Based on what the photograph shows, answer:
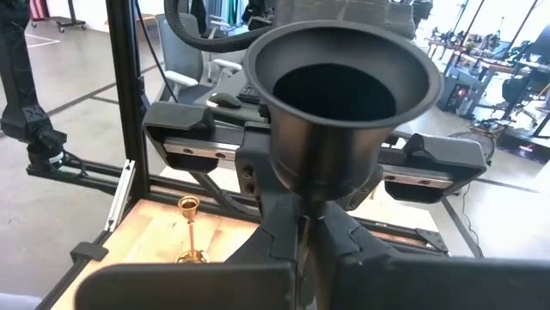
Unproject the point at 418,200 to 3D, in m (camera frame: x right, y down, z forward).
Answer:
(0.094, 0.028, 0.177)

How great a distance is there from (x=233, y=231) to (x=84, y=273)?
28.2cm

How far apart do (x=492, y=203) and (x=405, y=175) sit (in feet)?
9.68

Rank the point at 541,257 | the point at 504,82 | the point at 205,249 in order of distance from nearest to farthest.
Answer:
the point at 205,249, the point at 541,257, the point at 504,82

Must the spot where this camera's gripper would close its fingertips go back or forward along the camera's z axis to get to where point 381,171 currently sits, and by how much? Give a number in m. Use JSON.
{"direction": "forward", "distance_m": 0.050}

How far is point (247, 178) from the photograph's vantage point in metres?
0.16

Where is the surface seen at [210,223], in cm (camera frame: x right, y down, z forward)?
(-14.0, 15.2, 62.9)

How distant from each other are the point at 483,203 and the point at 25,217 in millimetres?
3308

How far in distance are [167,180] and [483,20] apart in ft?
16.51

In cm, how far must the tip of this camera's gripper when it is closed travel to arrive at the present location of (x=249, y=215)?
55.6

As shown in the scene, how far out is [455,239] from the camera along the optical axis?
1946 mm

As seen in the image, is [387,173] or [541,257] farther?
[541,257]

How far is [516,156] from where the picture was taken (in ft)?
11.00

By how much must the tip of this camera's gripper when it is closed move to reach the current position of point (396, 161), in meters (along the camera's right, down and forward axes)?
(0.062, -0.016, 0.053)

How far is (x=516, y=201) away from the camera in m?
2.50

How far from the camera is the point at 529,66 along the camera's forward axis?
11.008 ft

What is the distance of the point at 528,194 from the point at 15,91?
3677mm

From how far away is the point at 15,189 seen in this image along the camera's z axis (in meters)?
1.64

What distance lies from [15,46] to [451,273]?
740mm

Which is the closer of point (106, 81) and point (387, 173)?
point (387, 173)

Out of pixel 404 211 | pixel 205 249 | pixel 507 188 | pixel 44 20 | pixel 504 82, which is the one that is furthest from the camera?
pixel 44 20

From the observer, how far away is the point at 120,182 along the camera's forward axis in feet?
1.94

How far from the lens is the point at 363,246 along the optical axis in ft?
0.21

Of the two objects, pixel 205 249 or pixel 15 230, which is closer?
pixel 205 249

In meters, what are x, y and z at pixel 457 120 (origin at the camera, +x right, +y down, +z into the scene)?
(2.690, -0.525, 3.989)

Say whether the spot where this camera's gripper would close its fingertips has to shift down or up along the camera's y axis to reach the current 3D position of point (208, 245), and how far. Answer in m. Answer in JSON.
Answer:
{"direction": "down", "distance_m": 0.167}

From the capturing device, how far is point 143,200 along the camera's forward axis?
654 mm
